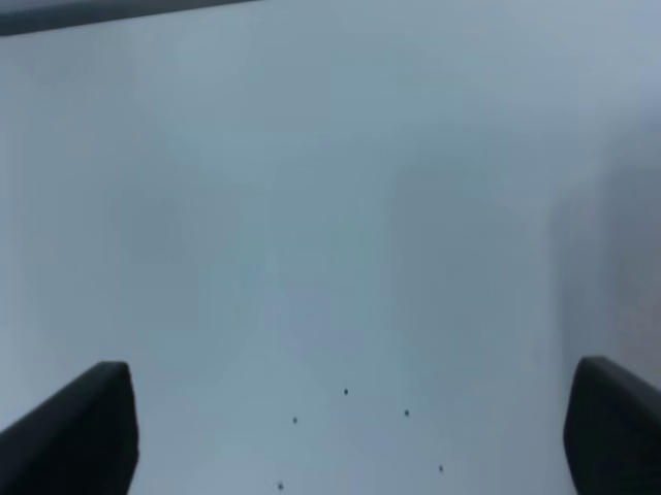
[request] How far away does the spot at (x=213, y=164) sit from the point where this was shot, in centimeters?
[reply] Depth: 26.9 centimeters.
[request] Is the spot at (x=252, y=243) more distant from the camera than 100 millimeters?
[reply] yes
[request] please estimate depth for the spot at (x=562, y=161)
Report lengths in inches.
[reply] That's 10.2 inches.
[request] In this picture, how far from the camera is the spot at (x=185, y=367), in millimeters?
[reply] Looks like 265 millimeters.
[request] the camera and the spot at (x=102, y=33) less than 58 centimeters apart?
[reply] yes
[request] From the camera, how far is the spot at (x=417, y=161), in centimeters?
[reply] I'd estimate 26.3 centimeters.
